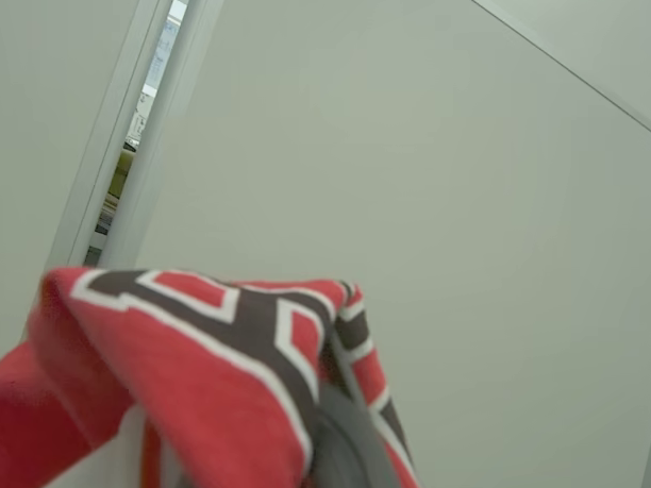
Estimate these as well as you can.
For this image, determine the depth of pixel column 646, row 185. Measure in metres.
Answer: It's about 0.979 metres away.
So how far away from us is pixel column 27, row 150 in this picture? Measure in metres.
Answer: The depth is 0.482 metres.
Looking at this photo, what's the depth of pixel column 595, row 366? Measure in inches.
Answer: I'd estimate 36.0 inches.
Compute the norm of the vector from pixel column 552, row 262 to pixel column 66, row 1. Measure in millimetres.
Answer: That's roughly 749 millimetres.
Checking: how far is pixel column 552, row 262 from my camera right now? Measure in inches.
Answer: About 33.5 inches from the camera.
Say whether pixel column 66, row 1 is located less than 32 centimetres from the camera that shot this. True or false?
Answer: False.
